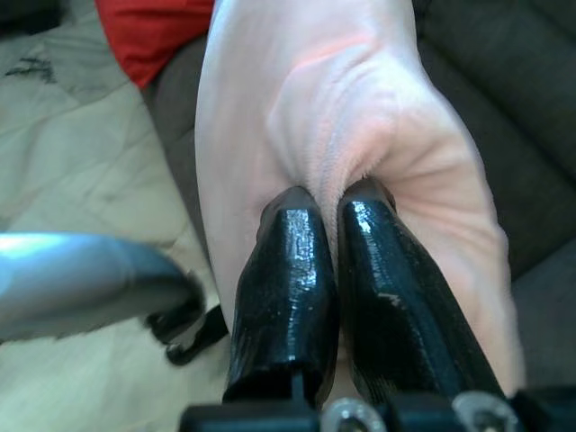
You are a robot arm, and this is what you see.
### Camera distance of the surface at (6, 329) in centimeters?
29.4 cm

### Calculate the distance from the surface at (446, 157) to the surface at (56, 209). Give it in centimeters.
124.1 cm

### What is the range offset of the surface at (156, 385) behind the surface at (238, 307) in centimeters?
78.5 cm

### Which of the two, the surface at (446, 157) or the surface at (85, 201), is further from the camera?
the surface at (85, 201)

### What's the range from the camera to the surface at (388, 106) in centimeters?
8.5 cm

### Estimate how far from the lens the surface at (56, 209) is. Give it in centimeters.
109.0 cm

